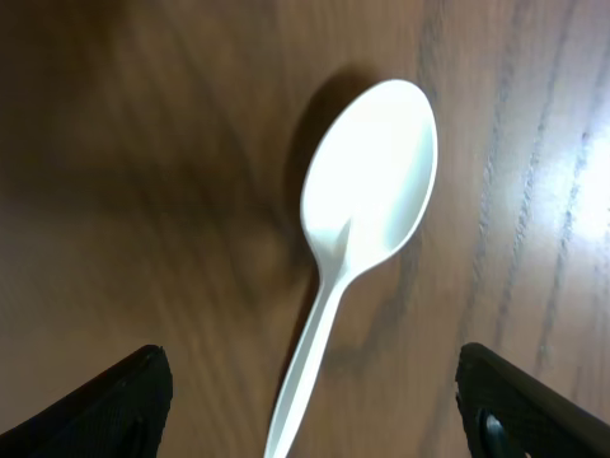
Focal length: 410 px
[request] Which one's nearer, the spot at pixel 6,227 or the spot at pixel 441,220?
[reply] spot at pixel 441,220
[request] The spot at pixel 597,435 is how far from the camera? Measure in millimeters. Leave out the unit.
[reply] 56
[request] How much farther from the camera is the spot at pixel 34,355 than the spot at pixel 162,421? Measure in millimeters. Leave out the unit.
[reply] 84
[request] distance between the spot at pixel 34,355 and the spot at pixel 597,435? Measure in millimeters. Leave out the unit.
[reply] 199
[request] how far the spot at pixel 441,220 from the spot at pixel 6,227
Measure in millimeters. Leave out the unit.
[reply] 160
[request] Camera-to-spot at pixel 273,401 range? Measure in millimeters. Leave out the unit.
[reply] 169
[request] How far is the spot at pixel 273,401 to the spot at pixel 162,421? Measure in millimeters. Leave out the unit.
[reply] 84
